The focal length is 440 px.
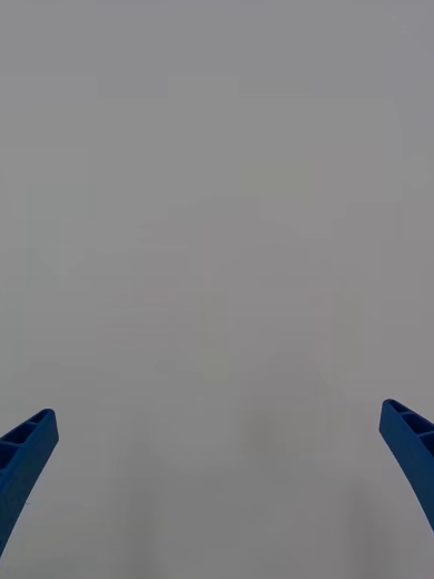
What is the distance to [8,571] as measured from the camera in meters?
0.23

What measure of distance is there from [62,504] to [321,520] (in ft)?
0.44

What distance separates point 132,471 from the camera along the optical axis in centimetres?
22.9

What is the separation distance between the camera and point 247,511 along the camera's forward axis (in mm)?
223

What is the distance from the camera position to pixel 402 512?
21.9cm

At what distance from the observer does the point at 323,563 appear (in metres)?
0.22

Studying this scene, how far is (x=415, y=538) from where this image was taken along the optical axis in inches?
8.62

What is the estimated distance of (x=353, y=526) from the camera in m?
0.22

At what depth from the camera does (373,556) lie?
0.717ft

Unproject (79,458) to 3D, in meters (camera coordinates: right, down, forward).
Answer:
(-0.073, 0.090, 0.231)

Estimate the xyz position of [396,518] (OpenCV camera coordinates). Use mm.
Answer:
(91, 116, 219)

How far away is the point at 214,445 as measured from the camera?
22.7 cm

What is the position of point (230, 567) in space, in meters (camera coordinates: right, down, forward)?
(0.007, 0.142, 0.221)

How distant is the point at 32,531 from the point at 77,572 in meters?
0.03

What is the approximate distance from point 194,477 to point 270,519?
0.147 feet

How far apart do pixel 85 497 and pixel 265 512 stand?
95 mm
